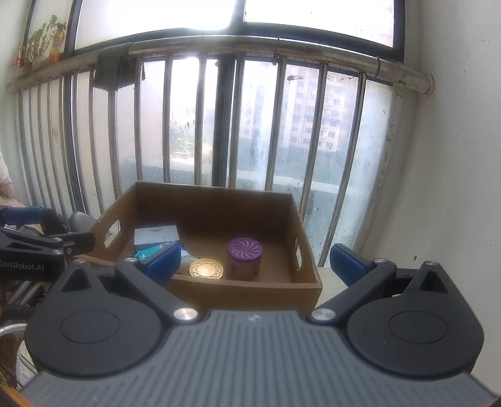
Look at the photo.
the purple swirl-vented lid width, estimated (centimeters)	7.3
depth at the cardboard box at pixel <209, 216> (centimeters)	59.1
